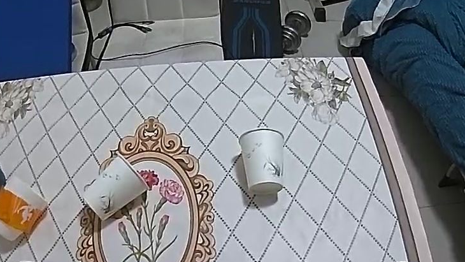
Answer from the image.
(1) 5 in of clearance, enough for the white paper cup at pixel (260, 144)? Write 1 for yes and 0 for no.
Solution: 1
